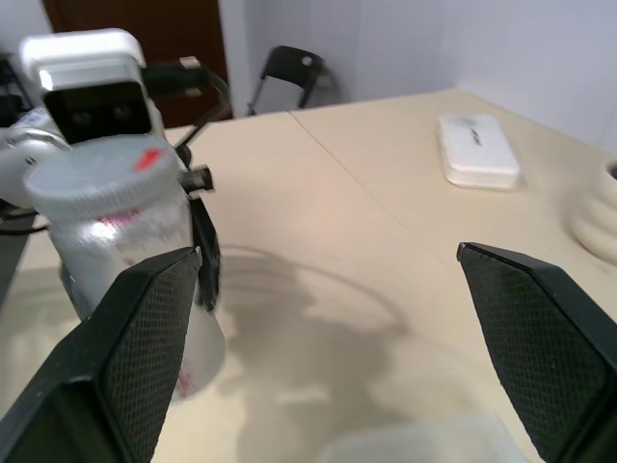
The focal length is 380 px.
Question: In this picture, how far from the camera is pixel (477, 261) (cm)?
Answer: Around 9.4 cm.

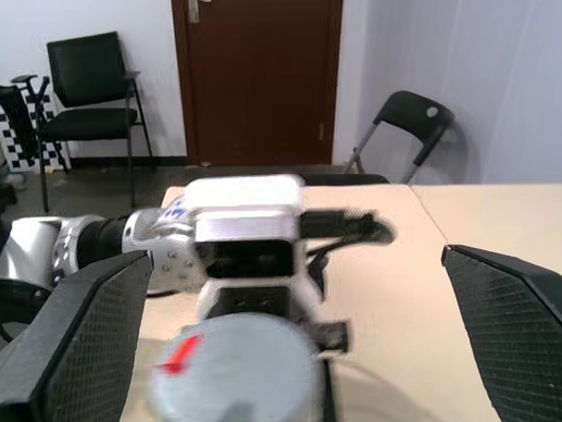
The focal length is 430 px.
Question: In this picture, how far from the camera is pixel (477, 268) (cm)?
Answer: Around 9.0 cm.

